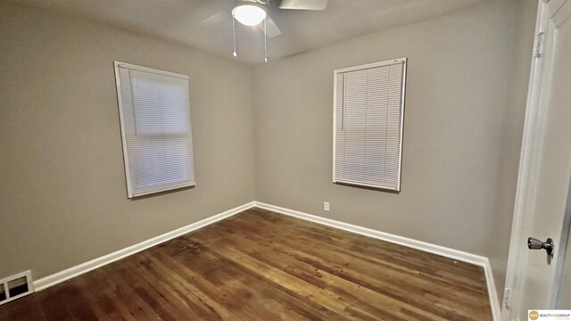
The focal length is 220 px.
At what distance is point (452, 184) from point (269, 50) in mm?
2748

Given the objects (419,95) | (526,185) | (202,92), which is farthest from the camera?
(202,92)

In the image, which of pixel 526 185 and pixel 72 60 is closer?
pixel 526 185

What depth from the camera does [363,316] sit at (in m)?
1.62

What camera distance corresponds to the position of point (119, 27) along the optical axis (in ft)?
7.56

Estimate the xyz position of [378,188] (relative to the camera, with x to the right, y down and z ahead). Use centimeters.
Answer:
(116, 35, 274)

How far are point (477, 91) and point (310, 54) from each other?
1.97 meters

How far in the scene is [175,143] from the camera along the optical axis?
2873mm

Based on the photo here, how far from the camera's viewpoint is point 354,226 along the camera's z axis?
3006 mm

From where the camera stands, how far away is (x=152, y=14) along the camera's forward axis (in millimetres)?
2088

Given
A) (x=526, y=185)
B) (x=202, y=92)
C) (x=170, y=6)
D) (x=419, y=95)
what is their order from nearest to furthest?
1. (x=526, y=185)
2. (x=170, y=6)
3. (x=419, y=95)
4. (x=202, y=92)

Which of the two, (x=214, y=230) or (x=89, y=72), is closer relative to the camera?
(x=89, y=72)

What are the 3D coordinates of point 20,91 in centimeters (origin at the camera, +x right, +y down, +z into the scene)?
(-222, -58, 184)

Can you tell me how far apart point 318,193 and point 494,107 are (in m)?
2.14

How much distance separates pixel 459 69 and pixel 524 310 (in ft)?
6.57

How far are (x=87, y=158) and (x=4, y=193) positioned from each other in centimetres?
60

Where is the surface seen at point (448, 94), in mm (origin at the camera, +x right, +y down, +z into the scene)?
(1644, -671, 2225)

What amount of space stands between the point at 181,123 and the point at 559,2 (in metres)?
3.24

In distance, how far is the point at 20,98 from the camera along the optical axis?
1.84 metres

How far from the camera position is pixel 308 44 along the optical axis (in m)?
2.87

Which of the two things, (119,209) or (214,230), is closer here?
(119,209)

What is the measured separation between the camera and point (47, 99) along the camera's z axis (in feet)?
6.47

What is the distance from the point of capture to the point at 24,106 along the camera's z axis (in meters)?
1.87
